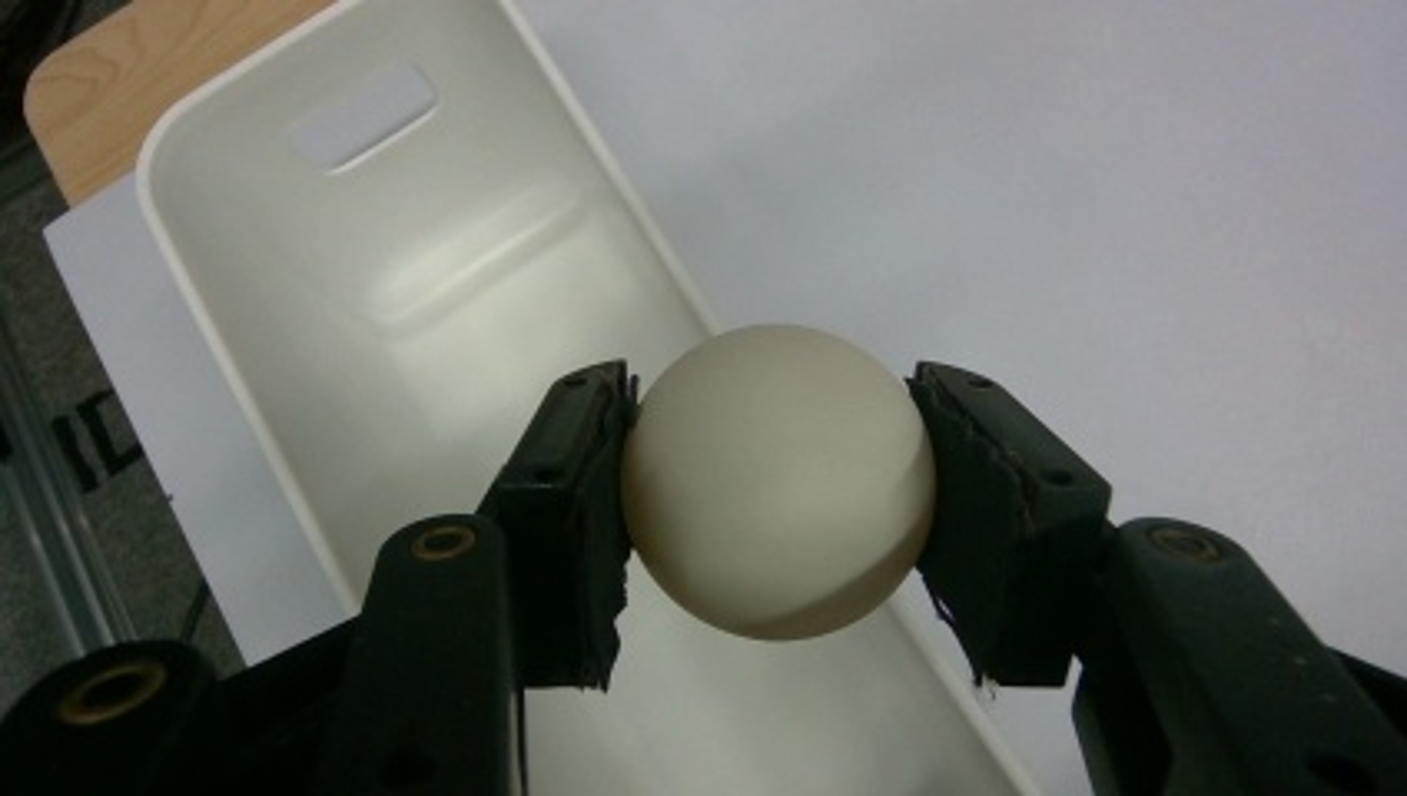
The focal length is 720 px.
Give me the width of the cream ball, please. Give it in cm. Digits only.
3.9
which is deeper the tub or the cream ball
tub
